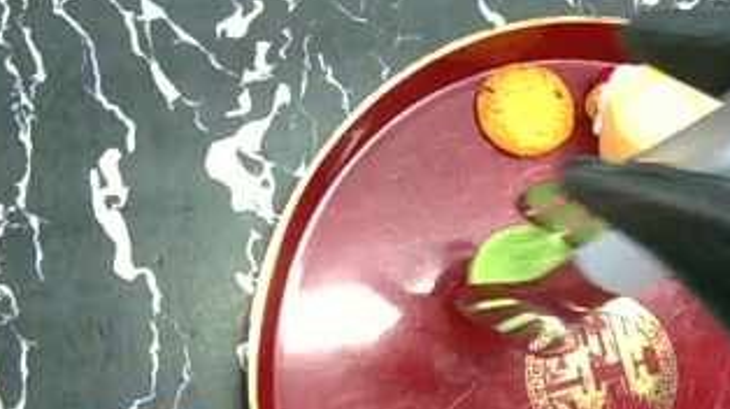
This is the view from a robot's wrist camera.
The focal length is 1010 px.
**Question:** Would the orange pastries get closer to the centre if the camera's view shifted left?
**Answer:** no

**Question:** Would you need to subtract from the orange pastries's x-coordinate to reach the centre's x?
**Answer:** yes

